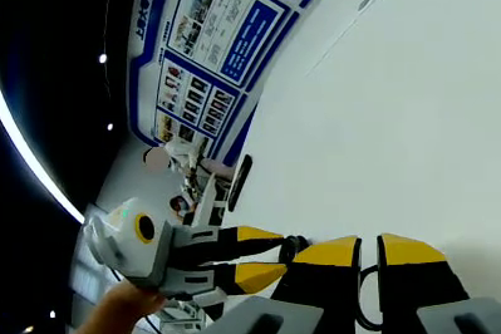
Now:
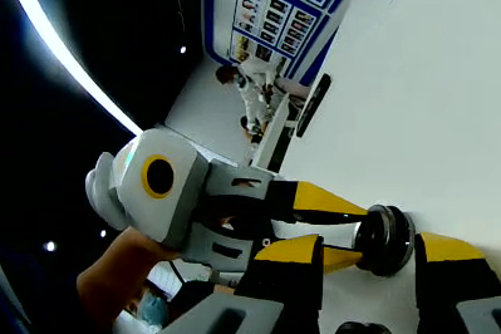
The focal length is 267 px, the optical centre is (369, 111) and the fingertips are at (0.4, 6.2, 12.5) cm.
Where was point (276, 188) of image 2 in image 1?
[224, 233]
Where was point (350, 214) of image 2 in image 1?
[273, 238]
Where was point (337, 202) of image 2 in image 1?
[264, 233]
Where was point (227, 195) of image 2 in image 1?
[190, 245]
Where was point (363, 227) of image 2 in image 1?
[283, 249]
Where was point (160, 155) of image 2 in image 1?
[145, 212]
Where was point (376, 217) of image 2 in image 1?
[291, 241]
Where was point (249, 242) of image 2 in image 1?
[211, 272]
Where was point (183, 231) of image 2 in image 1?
[162, 273]
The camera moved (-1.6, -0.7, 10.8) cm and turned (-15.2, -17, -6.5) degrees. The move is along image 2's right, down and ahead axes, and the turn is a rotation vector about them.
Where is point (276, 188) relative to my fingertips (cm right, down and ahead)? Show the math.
In image 1: (224, 233)
Lens distortion: too large to triangulate
Depth by eye ≈ 16.3 cm
Right of the camera ≈ -6.1 cm
Down from the camera ≈ 5.1 cm
From the fingertips = (right, down, depth) − fingertips = (-6.1, 5.1, 16.3) − (0.4, 6.2, 12.5) = (-6.5, -1.1, 3.8) cm
If I closed now, would that point be between the fingertips? no
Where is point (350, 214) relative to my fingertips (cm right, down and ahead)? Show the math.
In image 1: (273, 238)
Lens distortion: too large to triangulate
Depth by eye ≈ 14.9 cm
Right of the camera ≈ -1.1 cm
Down from the camera ≈ 6.1 cm
From the fingertips = (right, down, depth) − fingertips = (-1.1, 6.1, 14.9) − (0.4, 6.2, 12.5) = (-1.5, -0.1, 2.4) cm
If I closed now, would that point be between the fingertips? no
